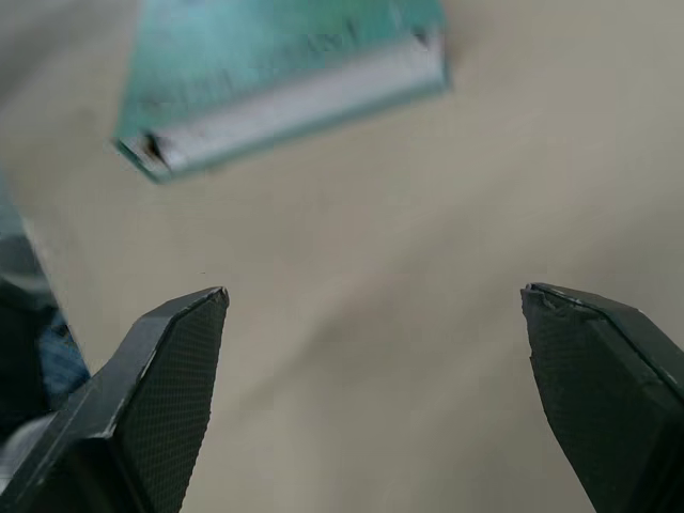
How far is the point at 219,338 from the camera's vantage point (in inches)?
3.70

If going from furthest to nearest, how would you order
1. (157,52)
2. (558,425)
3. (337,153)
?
(157,52)
(337,153)
(558,425)

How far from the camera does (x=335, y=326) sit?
13.2 centimetres

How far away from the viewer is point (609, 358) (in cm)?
6.6

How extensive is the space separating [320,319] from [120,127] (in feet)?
0.48

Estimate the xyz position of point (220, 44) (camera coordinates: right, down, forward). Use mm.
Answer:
(-58, -106, 208)

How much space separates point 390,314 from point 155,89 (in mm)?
169

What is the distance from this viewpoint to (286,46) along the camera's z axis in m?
0.19

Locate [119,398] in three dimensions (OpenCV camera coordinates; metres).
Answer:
(-0.030, 0.020, 0.058)

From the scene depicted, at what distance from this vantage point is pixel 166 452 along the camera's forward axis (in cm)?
6.5

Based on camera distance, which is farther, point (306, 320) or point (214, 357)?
point (306, 320)

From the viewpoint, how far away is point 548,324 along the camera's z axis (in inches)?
3.41

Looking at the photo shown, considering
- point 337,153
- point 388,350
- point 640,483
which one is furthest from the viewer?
point 337,153

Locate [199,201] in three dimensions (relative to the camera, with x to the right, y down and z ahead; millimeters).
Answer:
(-62, -25, 191)

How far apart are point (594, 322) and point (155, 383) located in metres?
0.07

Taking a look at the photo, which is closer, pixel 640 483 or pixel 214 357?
pixel 640 483

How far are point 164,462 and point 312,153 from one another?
14.0 cm

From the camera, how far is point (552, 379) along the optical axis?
8.5 centimetres

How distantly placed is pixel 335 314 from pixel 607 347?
81 mm

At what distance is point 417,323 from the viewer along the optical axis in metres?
0.12

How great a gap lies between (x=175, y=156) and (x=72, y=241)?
0.220ft

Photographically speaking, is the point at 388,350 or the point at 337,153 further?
the point at 337,153

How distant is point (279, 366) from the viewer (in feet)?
0.41
